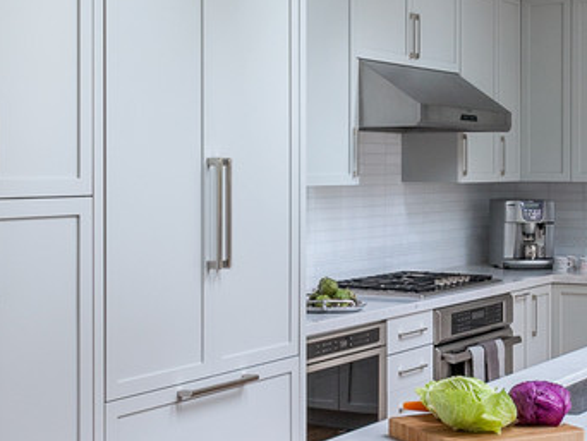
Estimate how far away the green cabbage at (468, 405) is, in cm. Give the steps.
Endpoints: (418, 398), (517, 411)
Physical size ≈ 18.6 cm
Apparent size = sqrt((517 - 418)^2 + (411 - 398)^2) = 100 px
Focal length ≈ 1200 px
Distance = focal length * physical size / apparent size = 1200 * 18.6 / 100 = 223.2 cm
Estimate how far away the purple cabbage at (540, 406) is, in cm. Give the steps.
Endpoints: (510, 396), (570, 396)
Physical size ≈ 11.7 cm
Apparent size = 570 - 510 = 60 px
Distance = focal length * physical size / apparent size = 1200 * 11.7 / 60 = 234.0 cm
